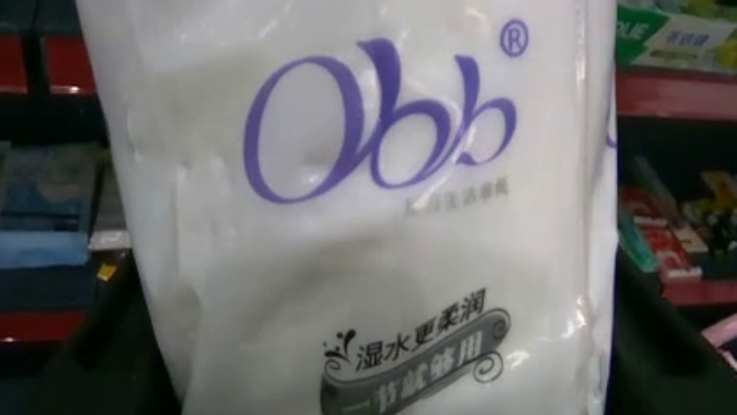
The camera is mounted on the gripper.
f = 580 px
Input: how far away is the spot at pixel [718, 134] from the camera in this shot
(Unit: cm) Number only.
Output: 121.1
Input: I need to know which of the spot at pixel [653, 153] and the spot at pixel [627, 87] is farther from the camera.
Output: spot at pixel [653, 153]
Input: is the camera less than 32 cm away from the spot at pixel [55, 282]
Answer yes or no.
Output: no
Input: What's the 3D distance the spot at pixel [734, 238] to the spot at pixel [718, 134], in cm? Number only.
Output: 20.6
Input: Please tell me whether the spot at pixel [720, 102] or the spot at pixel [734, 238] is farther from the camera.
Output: spot at pixel [734, 238]
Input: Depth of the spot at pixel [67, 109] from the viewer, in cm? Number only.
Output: 76.9
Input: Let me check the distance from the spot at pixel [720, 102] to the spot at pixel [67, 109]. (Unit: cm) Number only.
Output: 77.7
